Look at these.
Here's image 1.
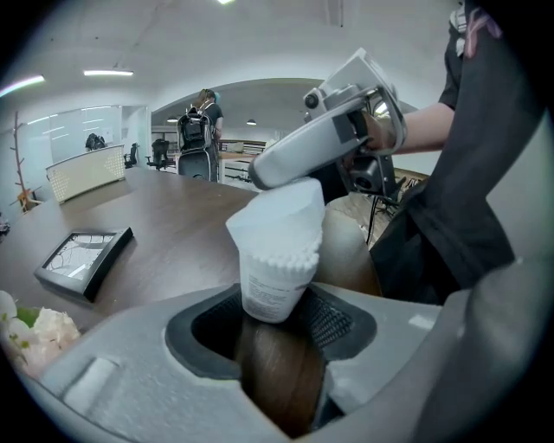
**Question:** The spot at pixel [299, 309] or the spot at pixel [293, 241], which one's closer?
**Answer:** the spot at pixel [293, 241]

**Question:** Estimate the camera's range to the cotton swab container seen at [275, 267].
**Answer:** around 67 mm

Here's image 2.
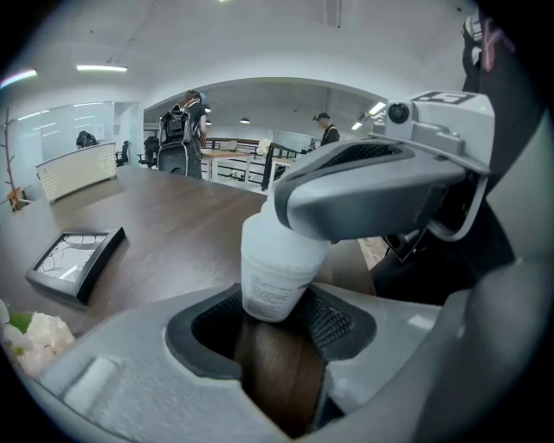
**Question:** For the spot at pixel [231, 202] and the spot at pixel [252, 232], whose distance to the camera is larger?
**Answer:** the spot at pixel [231, 202]

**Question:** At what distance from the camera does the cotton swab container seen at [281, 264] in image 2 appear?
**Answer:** around 68 mm

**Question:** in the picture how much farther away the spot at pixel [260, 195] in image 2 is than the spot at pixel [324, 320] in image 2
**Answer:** around 259 mm

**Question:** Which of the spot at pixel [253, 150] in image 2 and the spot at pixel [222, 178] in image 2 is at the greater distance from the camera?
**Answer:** the spot at pixel [222, 178] in image 2

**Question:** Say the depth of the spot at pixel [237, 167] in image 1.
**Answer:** around 2774 mm

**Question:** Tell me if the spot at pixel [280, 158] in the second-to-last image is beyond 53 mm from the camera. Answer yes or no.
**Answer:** yes

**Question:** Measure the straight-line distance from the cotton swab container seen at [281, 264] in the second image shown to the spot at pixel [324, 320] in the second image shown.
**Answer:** around 53 mm

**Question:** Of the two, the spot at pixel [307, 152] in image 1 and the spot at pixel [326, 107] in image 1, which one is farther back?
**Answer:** the spot at pixel [326, 107] in image 1

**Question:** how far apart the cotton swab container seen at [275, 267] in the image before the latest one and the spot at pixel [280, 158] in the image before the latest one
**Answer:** around 63 mm

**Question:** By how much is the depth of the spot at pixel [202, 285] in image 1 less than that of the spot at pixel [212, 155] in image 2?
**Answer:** 1293 mm

